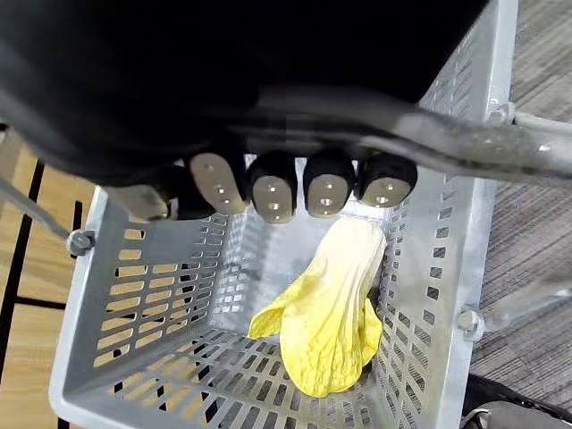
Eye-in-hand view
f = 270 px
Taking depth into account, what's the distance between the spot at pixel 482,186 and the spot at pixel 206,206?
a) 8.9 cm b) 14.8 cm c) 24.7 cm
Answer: b
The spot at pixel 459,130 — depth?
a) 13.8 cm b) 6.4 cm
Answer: b
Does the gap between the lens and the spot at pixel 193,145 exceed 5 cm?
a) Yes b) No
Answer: a
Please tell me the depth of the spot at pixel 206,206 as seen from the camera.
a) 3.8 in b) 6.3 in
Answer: a
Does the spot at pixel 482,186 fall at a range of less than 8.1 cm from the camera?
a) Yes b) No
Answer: b
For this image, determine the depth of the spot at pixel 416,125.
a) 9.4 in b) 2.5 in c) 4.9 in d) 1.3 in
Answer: b
